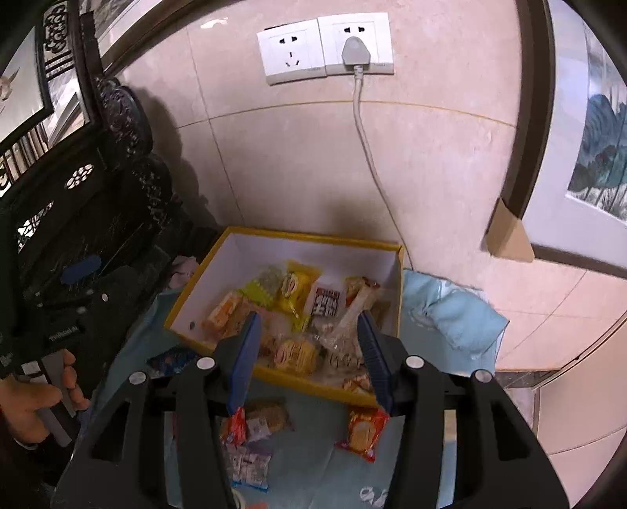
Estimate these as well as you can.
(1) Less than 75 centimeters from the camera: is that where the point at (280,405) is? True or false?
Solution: true
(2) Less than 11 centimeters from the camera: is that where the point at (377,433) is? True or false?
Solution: false
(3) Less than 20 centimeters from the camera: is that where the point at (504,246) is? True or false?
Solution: false
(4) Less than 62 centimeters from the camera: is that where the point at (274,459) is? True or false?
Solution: true
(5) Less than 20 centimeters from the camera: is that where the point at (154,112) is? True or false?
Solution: false
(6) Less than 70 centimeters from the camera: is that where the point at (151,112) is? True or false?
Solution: true
